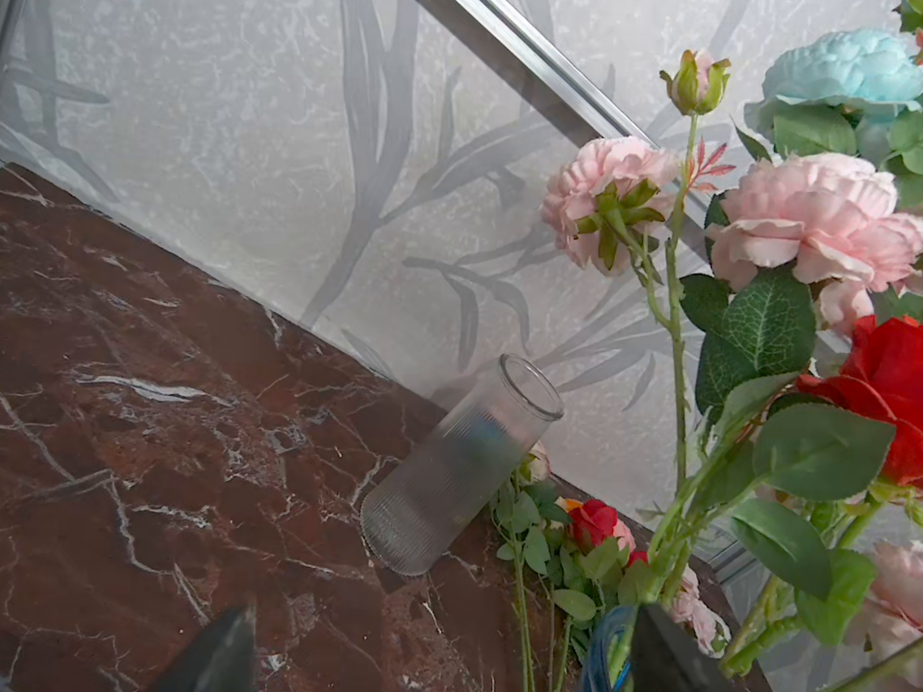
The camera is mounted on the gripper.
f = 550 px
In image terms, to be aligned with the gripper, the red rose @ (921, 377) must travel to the left.
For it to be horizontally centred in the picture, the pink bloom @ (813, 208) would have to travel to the left.
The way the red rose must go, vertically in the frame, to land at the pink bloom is up.
